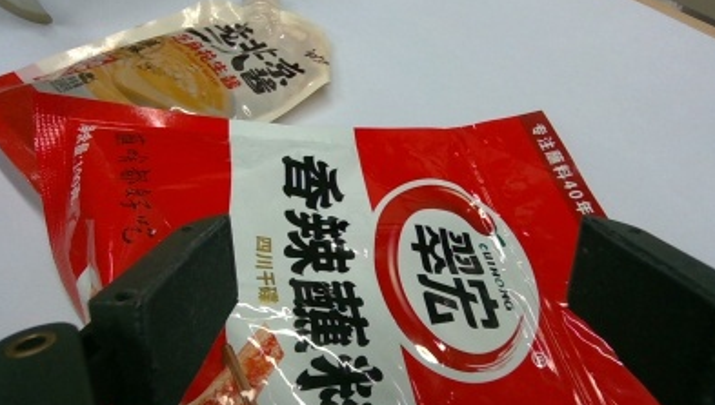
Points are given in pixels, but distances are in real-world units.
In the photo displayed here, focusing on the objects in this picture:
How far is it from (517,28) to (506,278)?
0.684ft

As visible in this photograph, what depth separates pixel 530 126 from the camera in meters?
0.202

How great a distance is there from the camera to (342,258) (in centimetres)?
14.9

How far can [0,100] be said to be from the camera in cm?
15.7

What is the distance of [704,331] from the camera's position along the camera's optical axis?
61 mm

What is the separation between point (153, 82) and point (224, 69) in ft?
0.106

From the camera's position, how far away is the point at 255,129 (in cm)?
17.5

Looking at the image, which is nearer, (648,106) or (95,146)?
(95,146)

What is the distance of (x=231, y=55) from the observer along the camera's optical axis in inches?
7.81

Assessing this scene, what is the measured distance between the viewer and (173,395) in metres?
0.064

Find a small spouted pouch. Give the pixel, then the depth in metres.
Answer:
(191, 66), 0.183 metres

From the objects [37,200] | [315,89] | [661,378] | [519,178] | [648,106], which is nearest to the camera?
[661,378]

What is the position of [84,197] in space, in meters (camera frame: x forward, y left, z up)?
(0.126, 0.086, 0.002)

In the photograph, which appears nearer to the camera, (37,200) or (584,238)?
(584,238)

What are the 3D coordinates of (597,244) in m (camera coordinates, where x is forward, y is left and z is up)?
(0.085, -0.053, -0.009)

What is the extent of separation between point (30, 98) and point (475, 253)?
0.608 feet

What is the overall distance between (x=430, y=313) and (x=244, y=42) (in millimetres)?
169

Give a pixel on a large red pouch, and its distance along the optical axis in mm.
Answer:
(346, 198), 166 mm

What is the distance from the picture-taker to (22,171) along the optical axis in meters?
0.142
